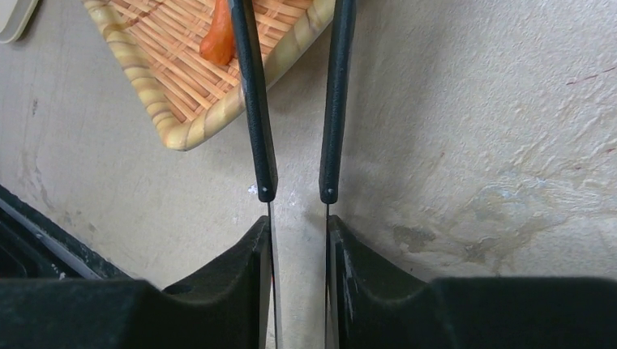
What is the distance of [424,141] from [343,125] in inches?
1.34

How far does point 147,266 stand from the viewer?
23.1cm

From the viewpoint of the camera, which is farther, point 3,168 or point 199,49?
point 3,168

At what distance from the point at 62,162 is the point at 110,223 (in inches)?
2.93

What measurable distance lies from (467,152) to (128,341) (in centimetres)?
11.9

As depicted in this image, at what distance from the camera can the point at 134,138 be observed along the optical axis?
0.22 meters

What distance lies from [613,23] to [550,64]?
0.02 meters

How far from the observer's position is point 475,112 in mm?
121

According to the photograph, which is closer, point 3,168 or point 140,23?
point 140,23

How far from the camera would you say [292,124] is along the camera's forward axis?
0.523 ft

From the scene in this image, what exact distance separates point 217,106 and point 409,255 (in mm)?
94

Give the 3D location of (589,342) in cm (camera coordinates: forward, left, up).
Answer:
(3.1, -2.5, -1.5)

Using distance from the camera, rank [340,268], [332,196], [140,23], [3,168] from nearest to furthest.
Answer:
[340,268], [332,196], [140,23], [3,168]

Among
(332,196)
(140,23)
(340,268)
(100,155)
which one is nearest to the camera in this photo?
(340,268)

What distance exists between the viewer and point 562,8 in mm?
106

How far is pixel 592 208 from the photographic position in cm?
10.8

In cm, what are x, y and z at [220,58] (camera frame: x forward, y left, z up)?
(13.8, 3.5, 4.6)

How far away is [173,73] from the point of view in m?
0.15

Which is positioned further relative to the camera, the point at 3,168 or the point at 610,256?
the point at 3,168

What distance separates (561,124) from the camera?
10.9cm

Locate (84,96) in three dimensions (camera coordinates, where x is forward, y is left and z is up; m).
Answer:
(0.244, 0.158, 0.055)

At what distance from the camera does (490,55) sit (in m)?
0.12

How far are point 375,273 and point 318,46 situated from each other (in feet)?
0.33
